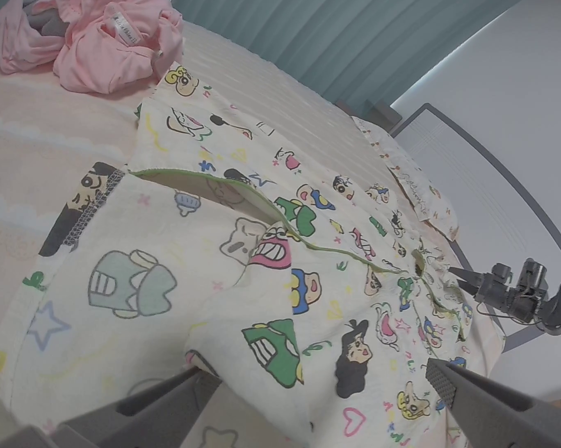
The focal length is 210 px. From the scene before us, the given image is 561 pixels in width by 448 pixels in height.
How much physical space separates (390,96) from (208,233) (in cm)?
189.0

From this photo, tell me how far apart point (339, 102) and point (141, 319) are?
5.894 feet

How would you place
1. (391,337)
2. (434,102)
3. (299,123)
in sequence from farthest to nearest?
(434,102) > (299,123) > (391,337)

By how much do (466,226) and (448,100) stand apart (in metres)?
0.915

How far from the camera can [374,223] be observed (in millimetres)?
302

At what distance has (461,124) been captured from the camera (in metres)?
0.926

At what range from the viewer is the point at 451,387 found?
47mm

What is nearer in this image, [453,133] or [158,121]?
[158,121]

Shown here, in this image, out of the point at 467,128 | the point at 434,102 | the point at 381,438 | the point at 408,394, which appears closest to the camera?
the point at 381,438

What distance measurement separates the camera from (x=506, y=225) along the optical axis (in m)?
0.599

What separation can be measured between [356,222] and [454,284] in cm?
34.1

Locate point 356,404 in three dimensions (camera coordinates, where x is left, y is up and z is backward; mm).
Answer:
(-48, -126, -109)

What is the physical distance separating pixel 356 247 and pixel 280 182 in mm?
116

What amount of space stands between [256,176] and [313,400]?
0.653 ft

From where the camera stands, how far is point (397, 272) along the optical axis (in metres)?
0.262

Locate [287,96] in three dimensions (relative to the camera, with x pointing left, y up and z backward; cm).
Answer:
(-0.8, 38.9, -61.2)

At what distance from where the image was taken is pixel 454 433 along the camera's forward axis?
11.2cm

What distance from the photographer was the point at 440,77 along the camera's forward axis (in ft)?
3.671

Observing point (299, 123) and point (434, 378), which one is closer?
point (434, 378)

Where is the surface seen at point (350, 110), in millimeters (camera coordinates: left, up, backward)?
(-484, 868, -1468)

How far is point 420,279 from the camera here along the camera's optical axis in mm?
296

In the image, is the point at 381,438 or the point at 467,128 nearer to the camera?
the point at 381,438

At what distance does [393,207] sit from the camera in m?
0.388
